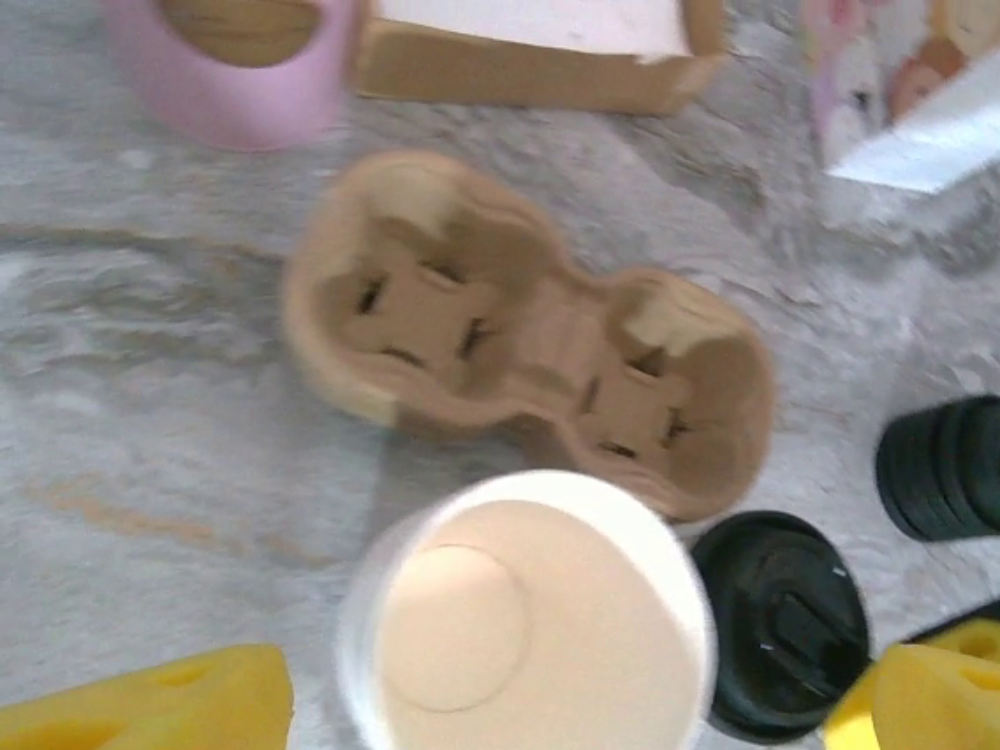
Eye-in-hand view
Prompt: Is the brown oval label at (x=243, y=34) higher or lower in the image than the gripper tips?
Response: Higher.

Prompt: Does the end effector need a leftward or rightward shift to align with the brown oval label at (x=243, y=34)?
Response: Left.

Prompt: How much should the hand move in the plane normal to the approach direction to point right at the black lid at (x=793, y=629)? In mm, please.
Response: Right by 80 millimeters, then down by 108 millimeters.

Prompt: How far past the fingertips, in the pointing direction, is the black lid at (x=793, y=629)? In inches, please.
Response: About 5.2 inches.

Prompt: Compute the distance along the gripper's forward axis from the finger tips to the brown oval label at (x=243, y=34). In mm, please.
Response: About 228 millimeters.

